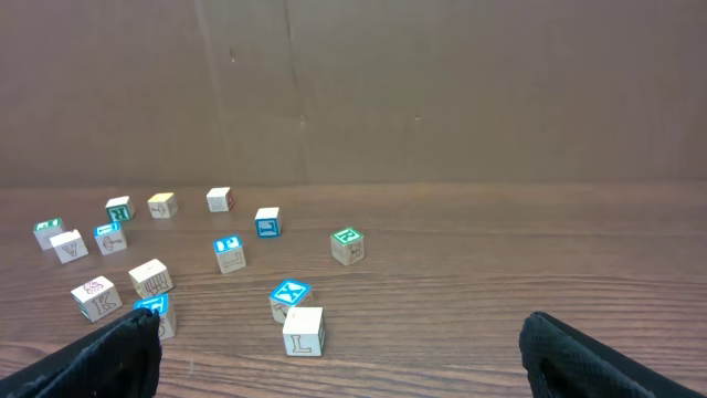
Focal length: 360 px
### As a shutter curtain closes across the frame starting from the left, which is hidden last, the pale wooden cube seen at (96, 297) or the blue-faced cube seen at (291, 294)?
the blue-faced cube

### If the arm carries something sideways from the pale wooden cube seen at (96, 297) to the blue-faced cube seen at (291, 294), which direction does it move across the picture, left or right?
right

